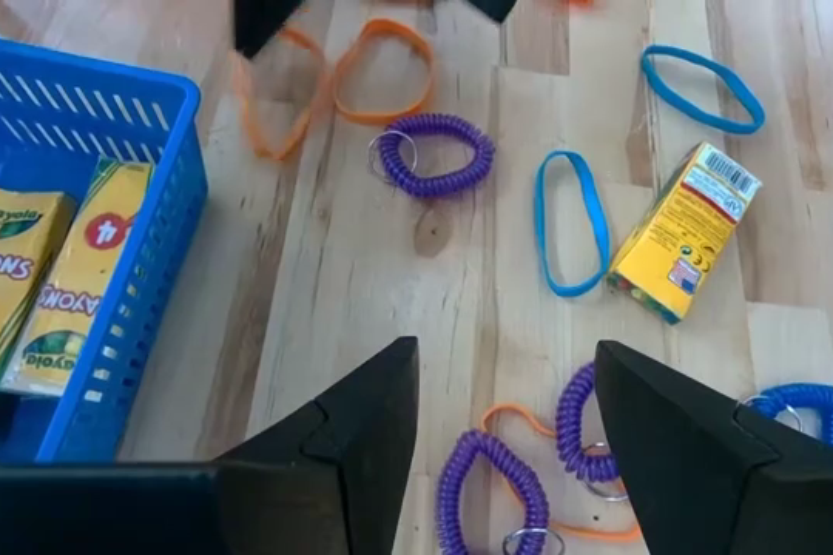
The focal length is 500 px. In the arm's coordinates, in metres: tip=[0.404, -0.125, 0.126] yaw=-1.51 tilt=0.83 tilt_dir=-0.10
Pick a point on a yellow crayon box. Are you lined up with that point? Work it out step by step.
Yellow crayon box: at (687, 232)
Going straight down, the gripper lands at: (441, 442)
Gap right in the picture ≈ 0.111 m
Gap up in the picture ≈ 0.093 m
Picture right, in the arm's axes = (cos(yaw), sin(yaw)) = (cos(-1.51), sin(-1.51)) = (0.061, -0.998)
Picture up, in the arm's axes = (-sin(yaw), cos(yaw)) = (0.998, 0.061)
Move = gap right × picture right + gap up × picture up = 0.111 × (0.061, -0.998) + 0.093 × (0.998, 0.061) = (0.100, -0.105) m
Goal = tip + move = (0.404, -0.125) + (0.100, -0.105) = (0.504, -0.230) m
Length of the move = √(0.100² + (-0.105)²) = 0.145 m
Lined up (within 0.02 m)? 0.145 ≥ 0.02, so no
